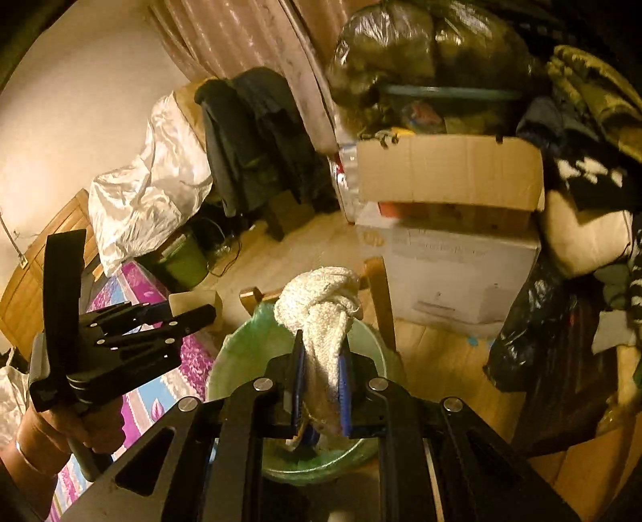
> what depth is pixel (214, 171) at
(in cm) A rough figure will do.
107 cm
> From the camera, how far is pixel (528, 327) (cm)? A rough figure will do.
42 cm
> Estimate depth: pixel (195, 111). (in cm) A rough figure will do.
118 cm
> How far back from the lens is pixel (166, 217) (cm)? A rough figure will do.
117 cm
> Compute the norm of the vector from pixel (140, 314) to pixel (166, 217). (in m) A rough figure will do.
1.27 m
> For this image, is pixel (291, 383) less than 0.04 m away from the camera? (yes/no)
no
